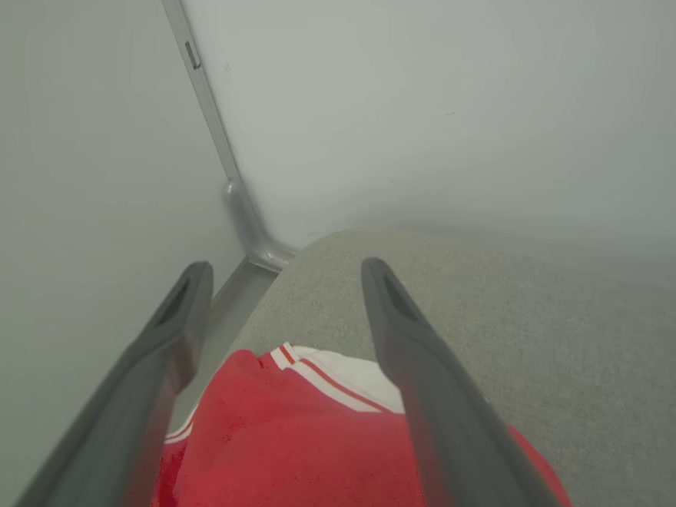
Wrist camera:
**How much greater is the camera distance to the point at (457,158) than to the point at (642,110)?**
roughly 11.7 cm

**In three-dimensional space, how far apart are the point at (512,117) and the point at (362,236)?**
roughly 21.1 cm

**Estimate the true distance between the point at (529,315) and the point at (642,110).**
roughly 23.7 cm

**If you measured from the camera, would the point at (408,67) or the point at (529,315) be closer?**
the point at (529,315)

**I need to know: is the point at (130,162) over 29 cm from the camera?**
yes

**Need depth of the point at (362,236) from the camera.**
roughly 35.6 cm

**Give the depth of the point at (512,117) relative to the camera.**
roughly 40.6 cm

